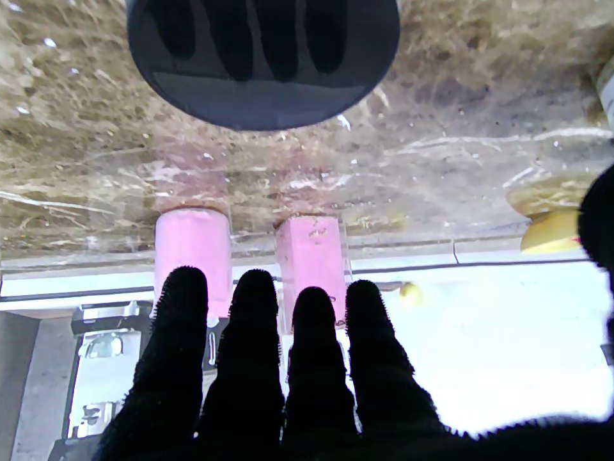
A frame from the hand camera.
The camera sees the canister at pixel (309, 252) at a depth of 12 inches.
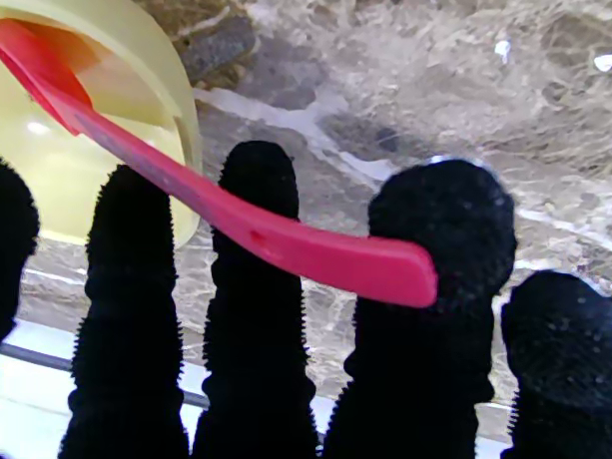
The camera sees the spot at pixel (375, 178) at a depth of 7 inches.
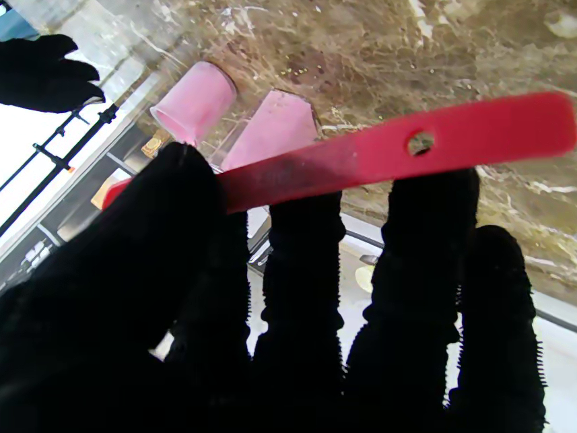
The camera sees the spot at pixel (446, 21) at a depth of 8 inches.
